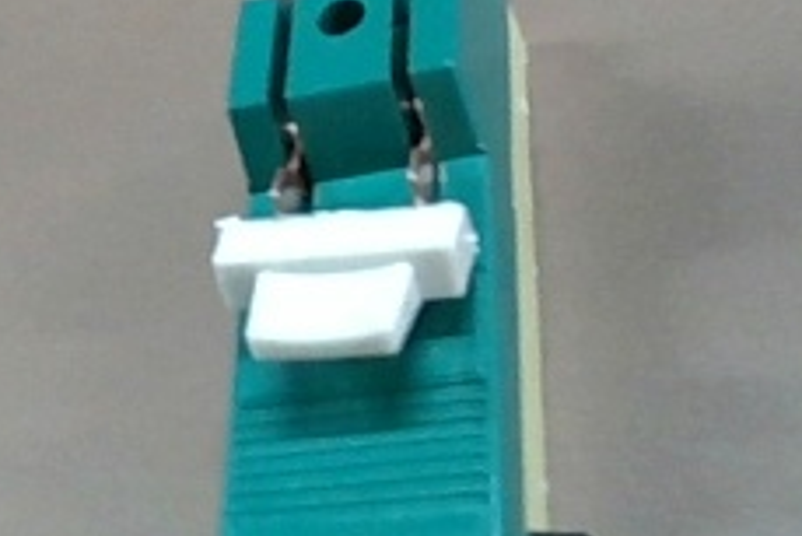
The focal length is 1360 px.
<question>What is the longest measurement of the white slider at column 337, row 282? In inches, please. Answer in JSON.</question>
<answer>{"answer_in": 1.5}</answer>
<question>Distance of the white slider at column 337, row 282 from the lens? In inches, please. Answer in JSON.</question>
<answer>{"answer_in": 7.8}</answer>
